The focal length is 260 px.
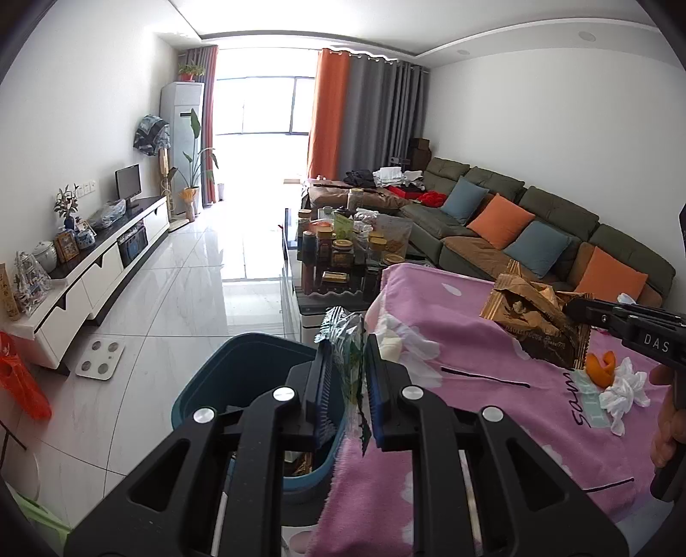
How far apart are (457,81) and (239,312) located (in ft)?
11.894

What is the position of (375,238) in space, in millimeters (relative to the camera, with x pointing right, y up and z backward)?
(123, 160, -1093)

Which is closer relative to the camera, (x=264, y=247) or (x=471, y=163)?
(x=264, y=247)

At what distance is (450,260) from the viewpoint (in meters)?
1.724

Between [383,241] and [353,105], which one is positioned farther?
[353,105]

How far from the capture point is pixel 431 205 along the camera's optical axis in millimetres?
2463

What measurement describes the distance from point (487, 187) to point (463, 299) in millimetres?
2158

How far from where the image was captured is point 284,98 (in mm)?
4003

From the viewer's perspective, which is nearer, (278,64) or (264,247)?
(264,247)

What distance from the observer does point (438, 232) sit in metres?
1.833

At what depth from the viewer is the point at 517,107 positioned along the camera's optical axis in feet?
5.802

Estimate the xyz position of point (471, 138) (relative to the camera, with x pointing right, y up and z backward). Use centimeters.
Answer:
(146.8, 161.6, -251.8)

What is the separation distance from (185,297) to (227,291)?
0.967 ft

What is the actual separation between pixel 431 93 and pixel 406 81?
0.415 metres

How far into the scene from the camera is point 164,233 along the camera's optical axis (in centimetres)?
223.0

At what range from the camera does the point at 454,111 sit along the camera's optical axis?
2721mm

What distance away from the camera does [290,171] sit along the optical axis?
4560 mm

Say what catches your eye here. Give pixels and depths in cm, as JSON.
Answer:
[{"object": "pink blanket", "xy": [450, 309], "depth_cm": 37.2}]
